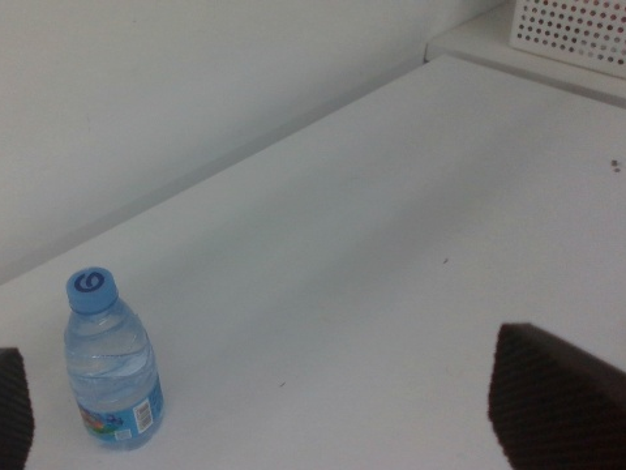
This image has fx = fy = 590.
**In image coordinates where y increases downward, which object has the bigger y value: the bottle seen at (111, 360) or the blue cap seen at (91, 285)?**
the bottle

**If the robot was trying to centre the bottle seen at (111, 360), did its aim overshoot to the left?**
no

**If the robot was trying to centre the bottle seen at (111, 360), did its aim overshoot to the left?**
no

